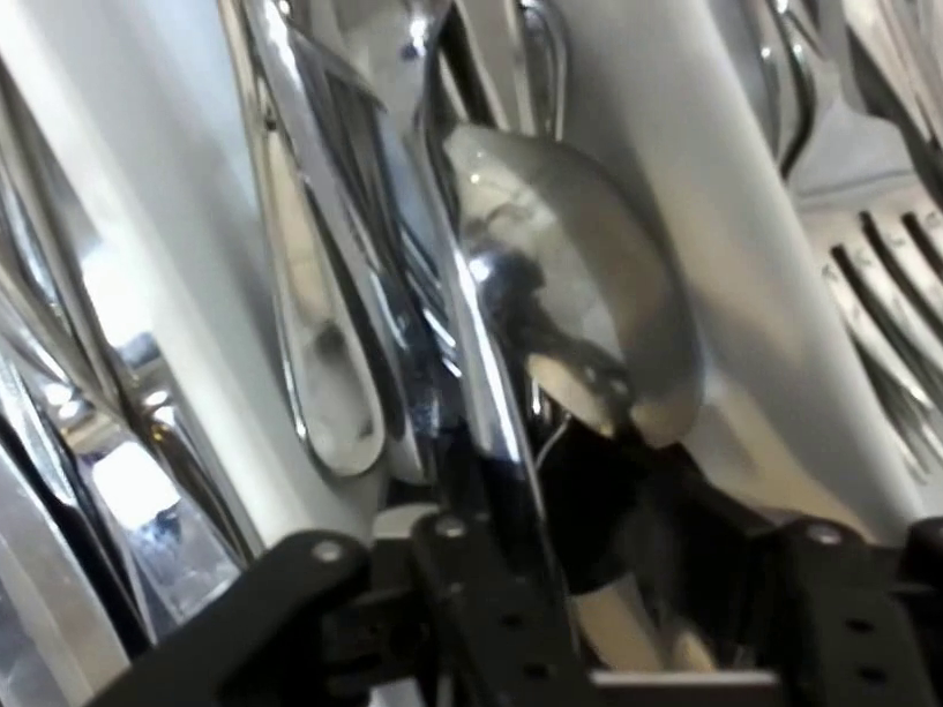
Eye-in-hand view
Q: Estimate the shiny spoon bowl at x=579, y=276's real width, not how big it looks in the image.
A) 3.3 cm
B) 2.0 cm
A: A)
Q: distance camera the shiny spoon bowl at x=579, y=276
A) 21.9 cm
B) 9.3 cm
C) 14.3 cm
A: C)
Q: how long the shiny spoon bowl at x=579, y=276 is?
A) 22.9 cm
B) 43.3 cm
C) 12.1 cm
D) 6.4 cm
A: D)
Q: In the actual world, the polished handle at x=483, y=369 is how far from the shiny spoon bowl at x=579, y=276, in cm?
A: 2.3 cm
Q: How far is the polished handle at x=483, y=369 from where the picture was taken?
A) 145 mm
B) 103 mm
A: A)
